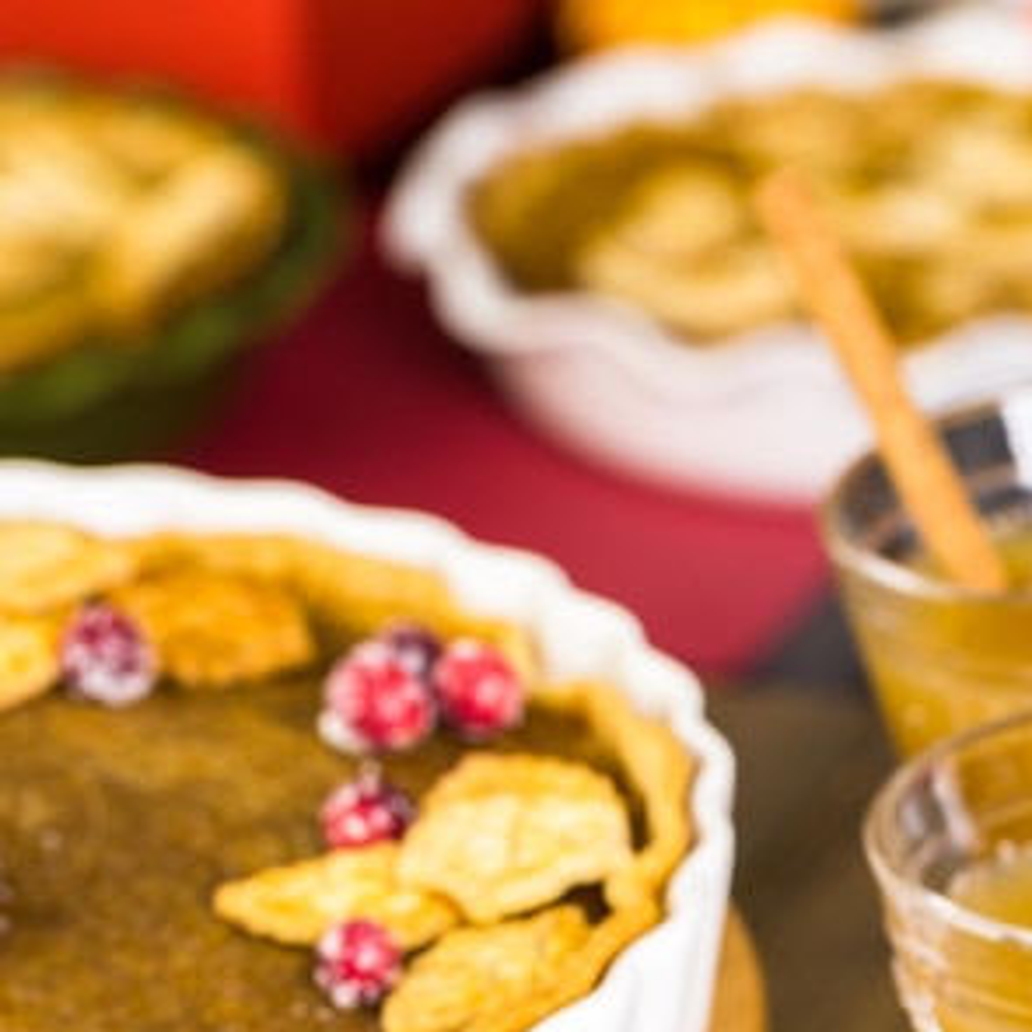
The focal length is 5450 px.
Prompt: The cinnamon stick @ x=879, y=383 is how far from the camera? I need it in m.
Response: The depth is 0.905 m.

